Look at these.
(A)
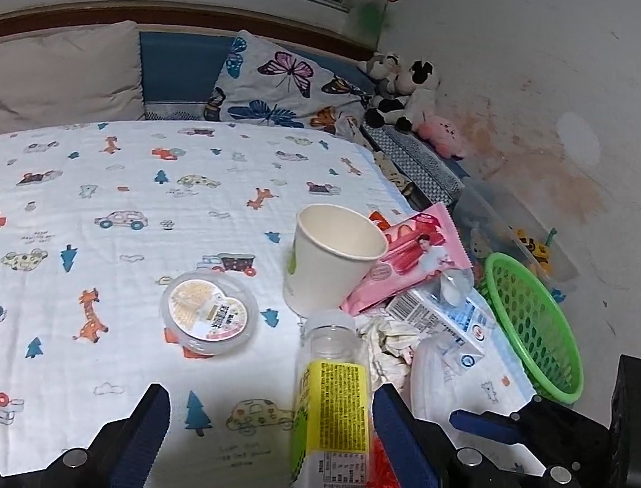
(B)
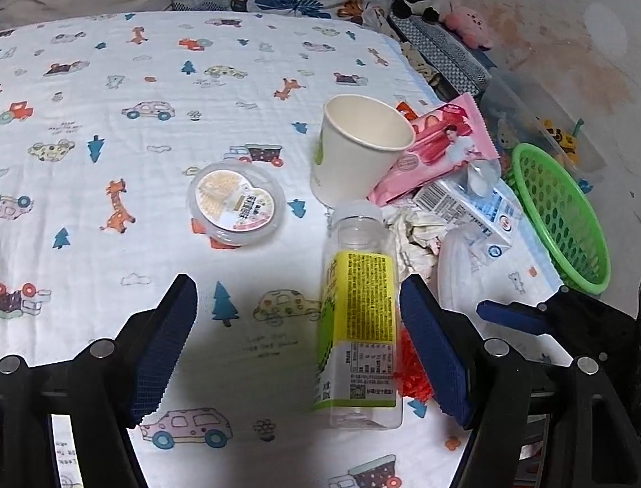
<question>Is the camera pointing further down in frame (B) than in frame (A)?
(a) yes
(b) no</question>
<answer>a</answer>
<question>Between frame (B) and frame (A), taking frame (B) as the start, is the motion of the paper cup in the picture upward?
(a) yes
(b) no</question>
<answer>b</answer>
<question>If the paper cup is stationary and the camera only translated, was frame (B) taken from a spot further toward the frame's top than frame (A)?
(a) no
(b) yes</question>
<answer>a</answer>
